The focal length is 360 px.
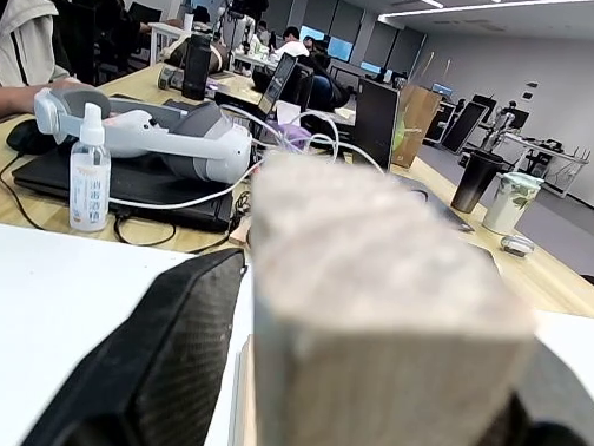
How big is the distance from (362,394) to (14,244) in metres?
0.429

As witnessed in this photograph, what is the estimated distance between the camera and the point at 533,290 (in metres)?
0.641

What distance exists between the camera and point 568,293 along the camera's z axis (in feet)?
2.244

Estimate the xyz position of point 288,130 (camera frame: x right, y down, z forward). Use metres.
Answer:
(-0.022, -0.258, 1.029)

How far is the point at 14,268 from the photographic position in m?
0.347

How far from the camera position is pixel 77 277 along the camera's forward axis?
14.01 inches

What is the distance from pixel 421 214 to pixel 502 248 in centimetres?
86.9

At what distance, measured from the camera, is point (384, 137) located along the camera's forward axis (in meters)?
0.823

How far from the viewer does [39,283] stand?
33.8 cm

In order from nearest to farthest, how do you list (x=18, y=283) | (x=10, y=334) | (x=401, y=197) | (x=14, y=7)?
(x=401, y=197)
(x=10, y=334)
(x=18, y=283)
(x=14, y=7)

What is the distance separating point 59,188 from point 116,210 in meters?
0.068

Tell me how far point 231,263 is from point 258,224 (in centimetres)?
2.1

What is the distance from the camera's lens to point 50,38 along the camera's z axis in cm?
97.2

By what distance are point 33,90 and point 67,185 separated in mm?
409

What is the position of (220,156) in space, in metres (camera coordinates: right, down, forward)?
(-0.112, -0.098, 0.552)

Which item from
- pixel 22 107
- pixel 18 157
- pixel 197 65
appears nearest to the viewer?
pixel 18 157

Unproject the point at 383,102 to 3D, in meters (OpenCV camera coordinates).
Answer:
(0.201, -0.277, 0.833)

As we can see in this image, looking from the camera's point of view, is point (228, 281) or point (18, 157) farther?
point (18, 157)

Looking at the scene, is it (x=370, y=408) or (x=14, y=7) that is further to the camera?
(x=14, y=7)

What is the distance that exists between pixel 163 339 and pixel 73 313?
0.312 metres

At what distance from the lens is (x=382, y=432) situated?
6.0 cm

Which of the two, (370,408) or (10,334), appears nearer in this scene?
(370,408)

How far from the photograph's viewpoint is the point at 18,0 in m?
0.893
